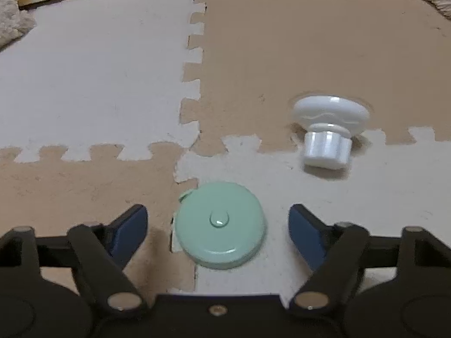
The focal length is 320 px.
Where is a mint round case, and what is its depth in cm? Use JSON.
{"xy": [220, 230], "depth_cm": 16.4}
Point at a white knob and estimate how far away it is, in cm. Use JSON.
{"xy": [328, 129], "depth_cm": 18.1}
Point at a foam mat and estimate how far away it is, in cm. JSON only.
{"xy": [77, 86], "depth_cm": 27.3}
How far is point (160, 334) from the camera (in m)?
0.05
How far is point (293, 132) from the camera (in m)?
0.22
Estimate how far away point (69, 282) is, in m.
0.14
